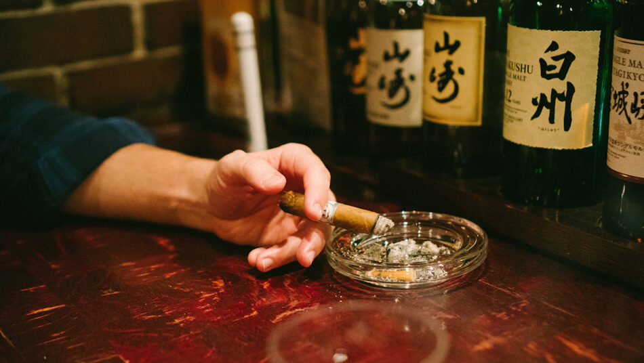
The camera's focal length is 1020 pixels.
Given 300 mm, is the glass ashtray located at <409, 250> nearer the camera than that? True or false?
false
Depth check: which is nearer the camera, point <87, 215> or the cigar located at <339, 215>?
The cigar located at <339, 215> is nearer the lens.
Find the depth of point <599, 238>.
Its depth is about 66.5 cm.
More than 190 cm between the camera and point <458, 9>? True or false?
false
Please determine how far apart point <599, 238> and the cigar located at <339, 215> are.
My estimate is 16.9 cm.
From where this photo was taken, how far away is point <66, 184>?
About 80.6 cm.
